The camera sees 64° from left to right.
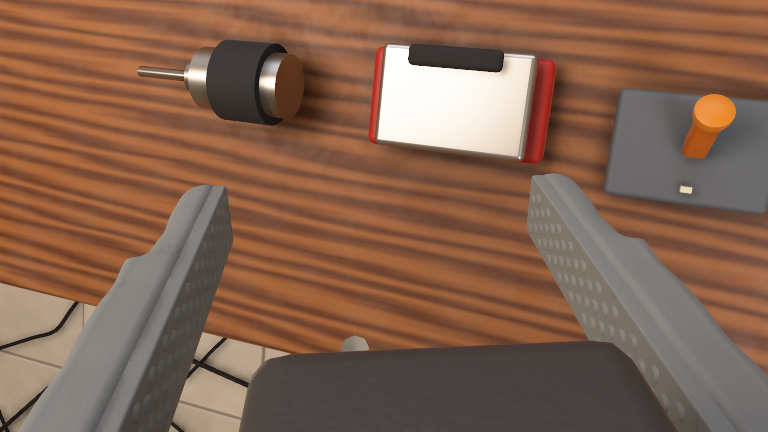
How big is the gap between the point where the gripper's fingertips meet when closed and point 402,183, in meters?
0.505

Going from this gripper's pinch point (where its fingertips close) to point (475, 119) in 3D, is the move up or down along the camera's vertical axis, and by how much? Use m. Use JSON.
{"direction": "up", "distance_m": 0.089}

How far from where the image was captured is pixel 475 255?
2.162 feet

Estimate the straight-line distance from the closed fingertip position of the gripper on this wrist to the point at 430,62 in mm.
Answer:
436

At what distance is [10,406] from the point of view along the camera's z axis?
199.1 centimetres

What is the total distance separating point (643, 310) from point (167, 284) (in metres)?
0.089

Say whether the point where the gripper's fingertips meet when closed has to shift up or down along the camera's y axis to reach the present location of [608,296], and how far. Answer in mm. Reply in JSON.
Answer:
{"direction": "down", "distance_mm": 18}

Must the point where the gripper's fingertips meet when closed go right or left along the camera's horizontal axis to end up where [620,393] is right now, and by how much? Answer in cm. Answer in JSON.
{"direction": "right", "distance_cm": 1.8}

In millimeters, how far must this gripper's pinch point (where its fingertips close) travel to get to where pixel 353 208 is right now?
527

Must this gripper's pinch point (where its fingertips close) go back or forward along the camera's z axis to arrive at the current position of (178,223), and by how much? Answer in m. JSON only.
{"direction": "back", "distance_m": 0.026}

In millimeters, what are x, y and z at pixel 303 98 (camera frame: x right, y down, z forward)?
(-90, -132, 692)

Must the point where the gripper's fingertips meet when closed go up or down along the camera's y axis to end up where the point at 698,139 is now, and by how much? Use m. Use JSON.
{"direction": "up", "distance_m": 0.062}

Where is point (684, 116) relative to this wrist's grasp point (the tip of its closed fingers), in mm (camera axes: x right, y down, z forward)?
(271, -87, 387)

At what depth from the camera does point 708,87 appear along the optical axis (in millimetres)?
565

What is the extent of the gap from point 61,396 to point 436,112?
0.531 meters

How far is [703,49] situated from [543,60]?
0.465 ft

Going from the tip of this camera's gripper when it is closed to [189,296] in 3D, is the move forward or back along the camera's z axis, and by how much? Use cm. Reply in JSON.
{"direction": "back", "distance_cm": 4.7}

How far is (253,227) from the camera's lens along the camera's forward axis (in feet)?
2.424

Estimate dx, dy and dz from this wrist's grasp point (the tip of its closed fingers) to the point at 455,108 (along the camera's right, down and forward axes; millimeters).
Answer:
(69, -101, 422)

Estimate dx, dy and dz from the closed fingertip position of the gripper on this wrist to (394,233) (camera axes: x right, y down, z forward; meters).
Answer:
(0.012, 0.022, 0.515)
